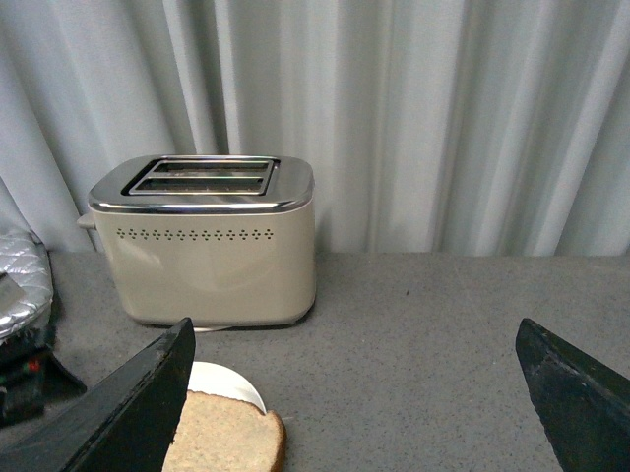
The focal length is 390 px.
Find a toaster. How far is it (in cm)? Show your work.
Location: (207, 235)
Edge pixels: (102, 241), (313, 241)
Size in the image = 313 - 102 = 211 px
Physical size ≈ 23.4 cm
Distance from the camera = focal length · physical size / size in the image = 390 · 23.4 / 211 = 43.3 cm
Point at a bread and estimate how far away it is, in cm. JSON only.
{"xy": [223, 433], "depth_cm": 35.5}
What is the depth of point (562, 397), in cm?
8.3
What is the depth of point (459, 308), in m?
0.534
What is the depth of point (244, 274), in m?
0.443
